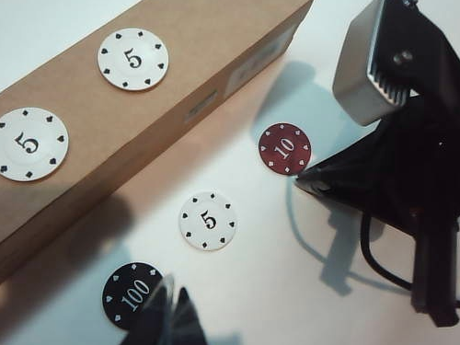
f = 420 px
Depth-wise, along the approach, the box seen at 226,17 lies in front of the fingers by 190 mm.
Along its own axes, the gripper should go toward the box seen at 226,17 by 17 mm to the right and 21 mm up.
